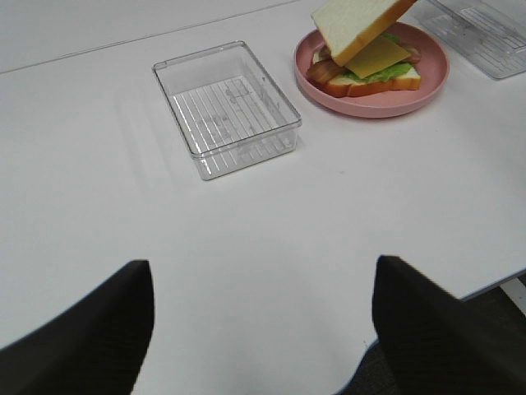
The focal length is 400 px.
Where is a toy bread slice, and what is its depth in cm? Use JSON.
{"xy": [340, 86], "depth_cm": 54.1}
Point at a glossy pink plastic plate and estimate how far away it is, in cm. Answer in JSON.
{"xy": [393, 103], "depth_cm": 54.0}
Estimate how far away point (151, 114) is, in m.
0.551
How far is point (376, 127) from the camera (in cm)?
51.8
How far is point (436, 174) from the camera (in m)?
0.463
